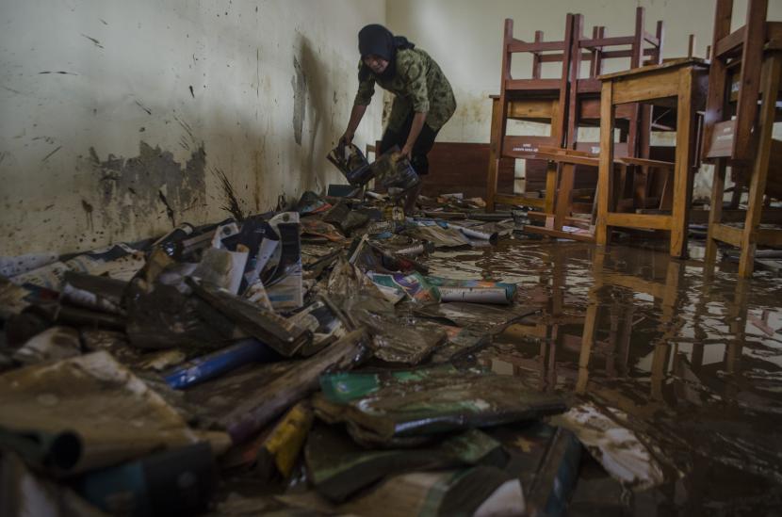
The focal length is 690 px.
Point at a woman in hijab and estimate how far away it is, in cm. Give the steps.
Position in the image: (408, 100)
Opposite edges: (382, 26), (414, 207)
Size in the image = sqrt((414 - 382)^2 + (207 - 26)^2) = 184 px
Actual size ≈ 112.0 cm
Distance = focal length * actual size / size in the image = 690 * 112.0 / 184 = 420.0 cm
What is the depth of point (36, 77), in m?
2.19
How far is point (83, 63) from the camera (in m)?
2.32
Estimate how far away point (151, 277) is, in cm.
196.2
